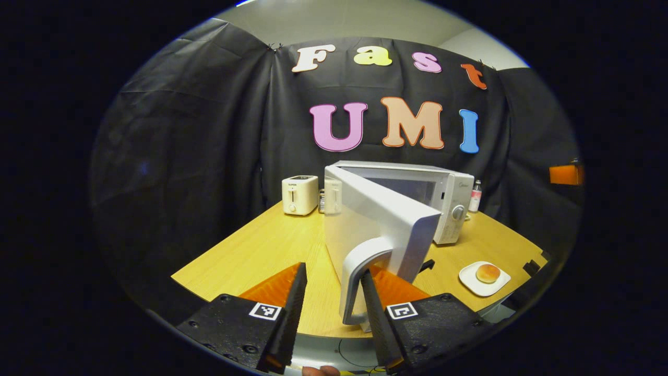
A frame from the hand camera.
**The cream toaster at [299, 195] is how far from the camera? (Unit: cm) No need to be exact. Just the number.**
65

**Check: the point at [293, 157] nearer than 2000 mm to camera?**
Yes

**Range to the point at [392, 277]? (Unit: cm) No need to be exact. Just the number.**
11

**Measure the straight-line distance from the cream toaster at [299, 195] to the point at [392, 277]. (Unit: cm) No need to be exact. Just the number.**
57

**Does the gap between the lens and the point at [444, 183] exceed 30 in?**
No

